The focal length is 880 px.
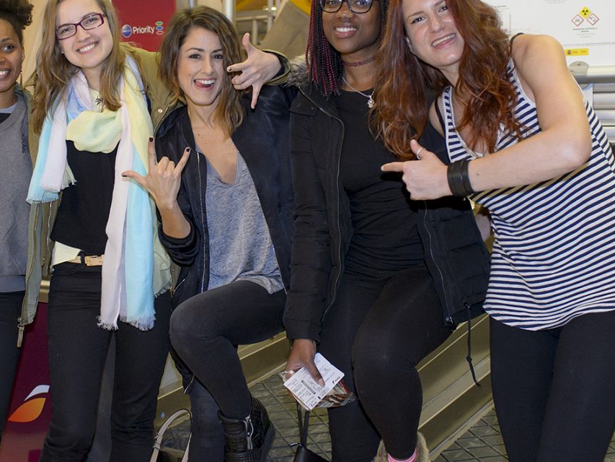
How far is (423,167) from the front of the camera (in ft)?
6.79

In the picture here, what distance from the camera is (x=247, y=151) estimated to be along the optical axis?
266cm

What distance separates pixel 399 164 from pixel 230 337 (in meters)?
0.77

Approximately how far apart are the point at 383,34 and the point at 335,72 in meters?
0.17

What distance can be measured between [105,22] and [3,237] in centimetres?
78

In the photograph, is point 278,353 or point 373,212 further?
point 278,353

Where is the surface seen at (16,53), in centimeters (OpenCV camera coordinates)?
(-97, -59, 286)

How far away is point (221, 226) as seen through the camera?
266 centimetres

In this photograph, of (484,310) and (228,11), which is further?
(228,11)

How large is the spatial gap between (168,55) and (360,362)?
113cm

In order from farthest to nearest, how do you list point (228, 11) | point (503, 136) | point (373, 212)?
point (228, 11) → point (373, 212) → point (503, 136)

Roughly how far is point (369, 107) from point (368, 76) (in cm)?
13

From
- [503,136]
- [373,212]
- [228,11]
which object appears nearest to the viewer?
[503,136]

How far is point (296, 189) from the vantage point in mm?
2530

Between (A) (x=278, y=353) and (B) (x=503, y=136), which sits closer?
(B) (x=503, y=136)

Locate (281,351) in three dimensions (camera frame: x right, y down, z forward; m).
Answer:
(-0.12, 0.55, 4.04)

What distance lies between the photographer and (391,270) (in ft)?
8.14

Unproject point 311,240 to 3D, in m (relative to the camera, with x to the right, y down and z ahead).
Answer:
(0.01, 0.03, 2.46)

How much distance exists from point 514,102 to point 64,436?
65.5 inches

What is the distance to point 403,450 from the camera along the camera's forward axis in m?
2.36

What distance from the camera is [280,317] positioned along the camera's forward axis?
2.64 metres

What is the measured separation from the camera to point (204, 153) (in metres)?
2.66

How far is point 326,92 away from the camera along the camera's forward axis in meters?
2.55
